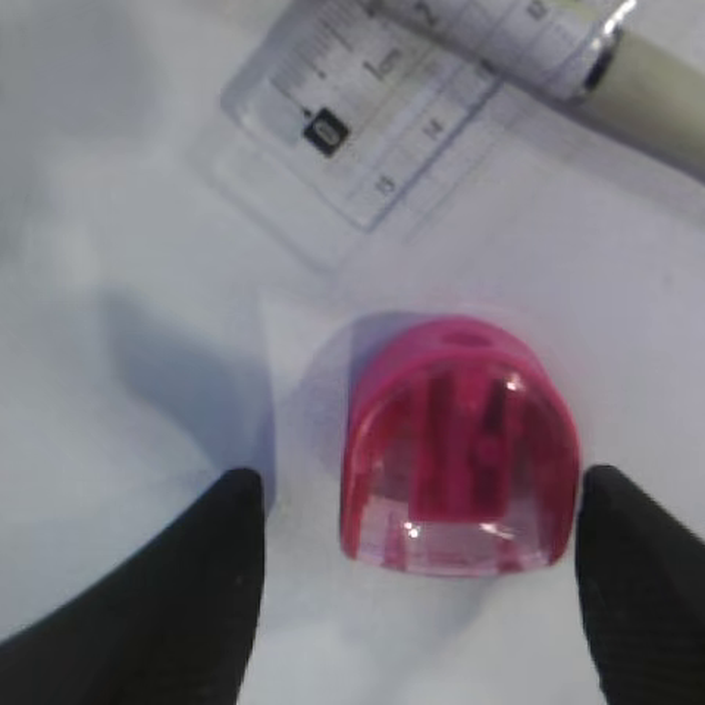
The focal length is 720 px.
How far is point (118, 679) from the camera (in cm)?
6.5
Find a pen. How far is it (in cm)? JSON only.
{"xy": [616, 81], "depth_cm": 9.8}
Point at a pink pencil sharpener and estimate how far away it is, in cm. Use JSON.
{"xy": [461, 463], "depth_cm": 10.8}
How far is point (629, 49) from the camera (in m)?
0.097
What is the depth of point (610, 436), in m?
0.124
